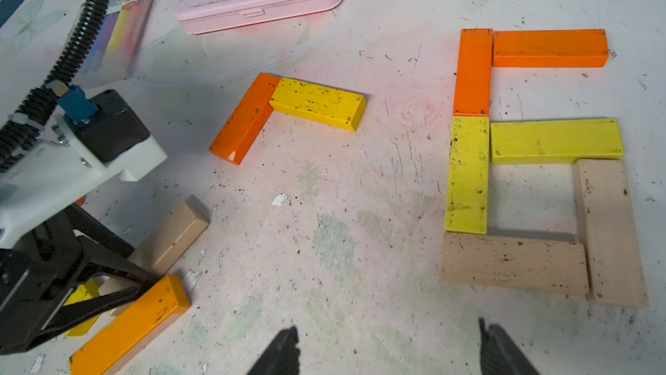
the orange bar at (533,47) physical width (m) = 0.031
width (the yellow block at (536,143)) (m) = 0.031
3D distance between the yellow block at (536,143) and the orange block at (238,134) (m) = 0.258
